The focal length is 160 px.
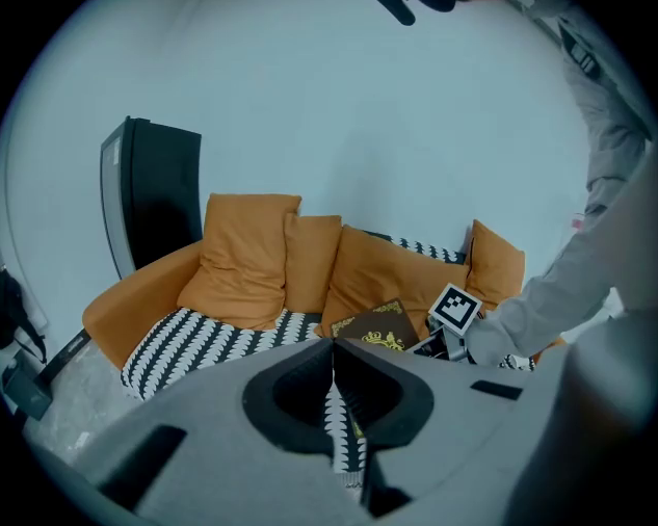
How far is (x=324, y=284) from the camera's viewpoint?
0.532 meters

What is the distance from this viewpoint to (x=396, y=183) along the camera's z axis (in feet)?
1.776

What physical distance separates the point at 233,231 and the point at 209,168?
430mm

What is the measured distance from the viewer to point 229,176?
60.4 cm

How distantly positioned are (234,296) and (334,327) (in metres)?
0.353

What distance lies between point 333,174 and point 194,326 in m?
0.742

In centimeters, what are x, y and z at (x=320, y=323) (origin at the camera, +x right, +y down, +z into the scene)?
(-2.8, 20.4, 50.6)

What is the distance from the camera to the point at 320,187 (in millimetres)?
588

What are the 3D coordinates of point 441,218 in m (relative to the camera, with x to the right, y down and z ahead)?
(0.473, -0.187, 0.564)

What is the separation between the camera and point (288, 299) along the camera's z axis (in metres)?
0.542

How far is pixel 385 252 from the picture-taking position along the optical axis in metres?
0.485

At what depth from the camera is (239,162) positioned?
1.891 feet

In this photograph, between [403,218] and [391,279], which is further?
[403,218]

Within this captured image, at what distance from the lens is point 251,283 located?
0.497 metres

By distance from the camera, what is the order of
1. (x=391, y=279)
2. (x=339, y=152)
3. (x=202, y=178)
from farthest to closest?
(x=202, y=178)
(x=339, y=152)
(x=391, y=279)

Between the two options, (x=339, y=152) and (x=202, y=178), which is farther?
(x=202, y=178)

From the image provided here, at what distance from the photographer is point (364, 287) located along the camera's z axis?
47.3 cm

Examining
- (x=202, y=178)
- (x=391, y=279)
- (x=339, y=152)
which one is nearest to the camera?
(x=391, y=279)

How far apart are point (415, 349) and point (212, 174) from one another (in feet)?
3.234

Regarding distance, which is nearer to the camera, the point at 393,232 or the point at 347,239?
the point at 347,239

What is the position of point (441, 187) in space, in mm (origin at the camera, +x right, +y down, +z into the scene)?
(453, -306, 517)

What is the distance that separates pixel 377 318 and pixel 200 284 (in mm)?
578

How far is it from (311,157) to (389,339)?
65.2 centimetres
